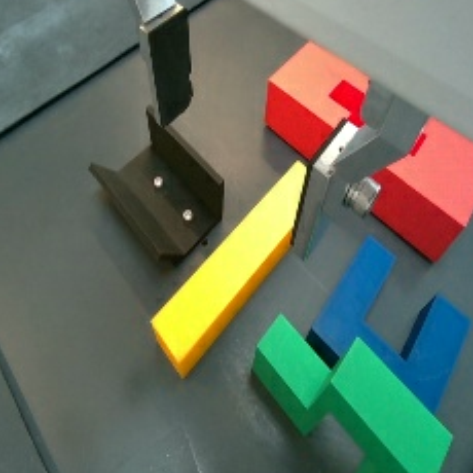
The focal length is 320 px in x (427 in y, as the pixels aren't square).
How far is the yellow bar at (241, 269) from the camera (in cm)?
28.4
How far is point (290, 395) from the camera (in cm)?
24.3
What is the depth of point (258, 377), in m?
0.284
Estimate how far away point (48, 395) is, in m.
0.277
